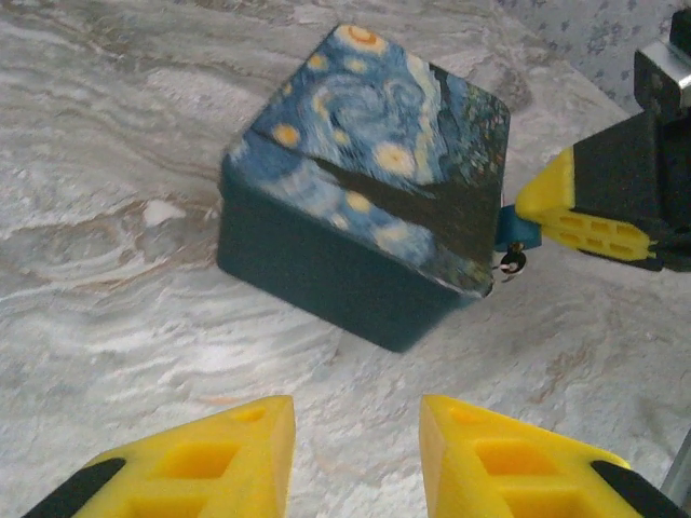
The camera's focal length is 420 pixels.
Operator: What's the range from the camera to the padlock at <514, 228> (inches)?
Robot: Roughly 8.2 inches.
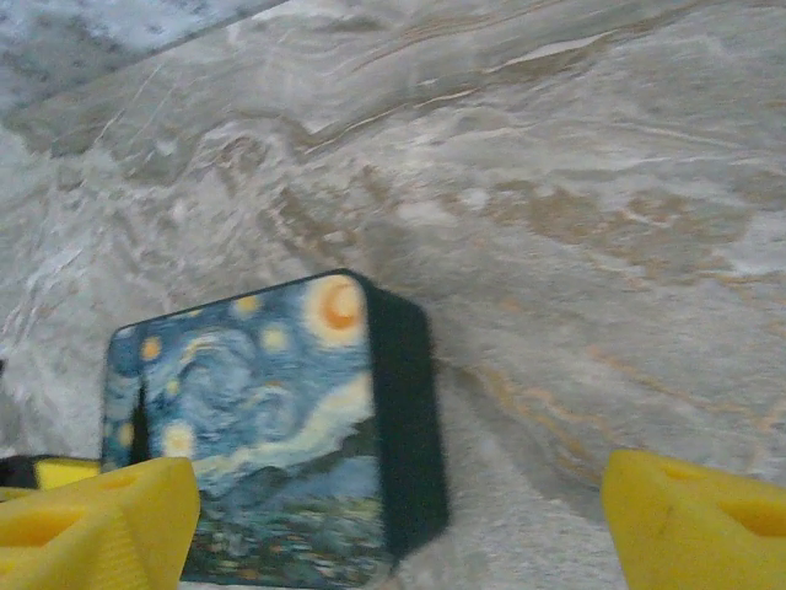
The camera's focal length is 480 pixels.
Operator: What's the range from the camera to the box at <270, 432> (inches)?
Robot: Roughly 8.3 inches.
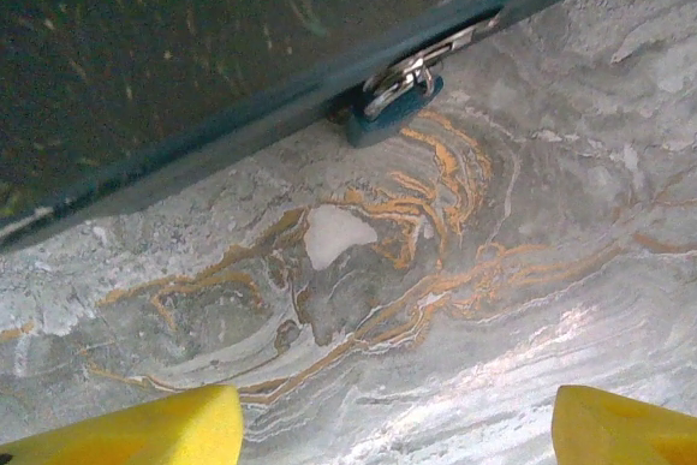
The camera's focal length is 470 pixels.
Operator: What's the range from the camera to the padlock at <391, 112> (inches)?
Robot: Roughly 4.4 inches.
